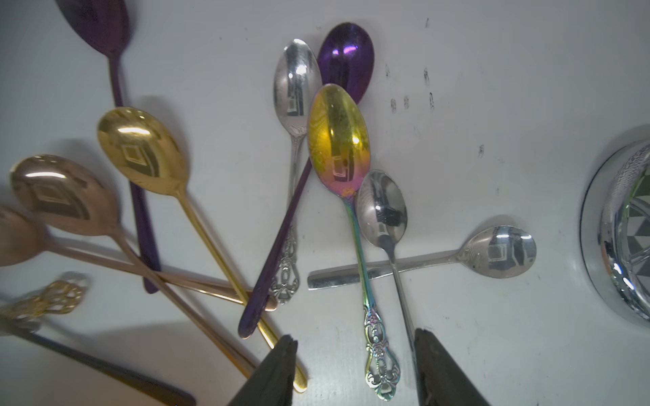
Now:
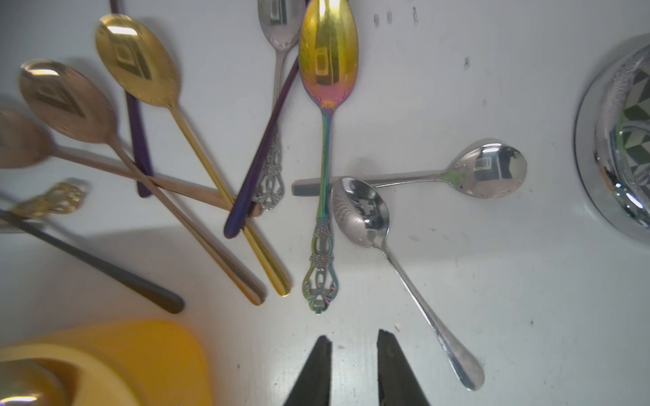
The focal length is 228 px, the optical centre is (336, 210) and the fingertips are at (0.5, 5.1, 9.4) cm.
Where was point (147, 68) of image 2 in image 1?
[156, 164]
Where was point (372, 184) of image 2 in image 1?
[388, 271]
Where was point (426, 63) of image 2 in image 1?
[442, 149]
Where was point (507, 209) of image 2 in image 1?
[519, 292]
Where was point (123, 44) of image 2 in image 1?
[132, 144]
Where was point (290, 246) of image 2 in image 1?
[306, 338]
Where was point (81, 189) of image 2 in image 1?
[80, 285]
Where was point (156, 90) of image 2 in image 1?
[165, 183]
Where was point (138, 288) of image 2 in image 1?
[145, 389]
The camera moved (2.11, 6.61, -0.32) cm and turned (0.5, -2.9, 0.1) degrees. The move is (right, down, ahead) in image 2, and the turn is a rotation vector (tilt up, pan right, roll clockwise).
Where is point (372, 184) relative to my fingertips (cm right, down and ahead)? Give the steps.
Same point in image 1: (388, 271)
Lens distortion: small
Without the rotation = (388, 271) rotated by (-0.5, 2.9, -0.1) degrees = (401, 274)
Parallax in y = 274 − 184 = 90 px
Pixels from centre = 274 − 210 = 64 px
Depth = (focal length × move down − pixels from centre × move ahead) / parallax = (228 × 6.61 − 64 × (-0.32)) / 90 = (1507.08 − (-20.48)) / 90 = 1527.56 / 90 = 17.0 cm
Right of the camera = (x − centre x) × depth / focal length = (372 − 336) × 17.0 / 228 = 2.7 cm
Down from the camera = (y − centre y) × depth / focal length = (184 − 210) × 17.0 / 228 = -1.9 cm
Offset = (right, down, depth) − fingertips = (2.7, -1.9, 17.0) − (0.5, 5.1, 9.4) = (2.2, -7.0, 7.6) cm
Between the fingers? no
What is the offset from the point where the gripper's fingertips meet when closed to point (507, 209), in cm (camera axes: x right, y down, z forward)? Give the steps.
Same point in image 1: (519, 292)
Lens distortion: small
Without the rotation = (519, 292) rotated by (-0.5, 2.9, -0.1) degrees = (540, 298)
Parallax in y = 298 − 209 = 89 px
Pixels from centre = 298 − 210 = 88 px
Depth = (focal length × move down − pixels from centre × move ahead) / parallax = (228 × 6.61 − 88 × (-0.32)) / 89 = (1507.08 − (-28.16)) / 89 = 1535.24 / 89 = 17.2 cm
Right of the camera = (x − centre x) × depth / focal length = (507 − 336) × 17.2 / 228 = 12.9 cm
Down from the camera = (y − centre y) × depth / focal length = (209 − 210) × 17.2 / 228 = -0.1 cm
Offset = (right, down, depth) − fingertips = (12.9, -0.1, 17.2) − (0.5, 5.1, 9.4) = (12.4, -5.2, 7.8) cm
Between the fingers? no
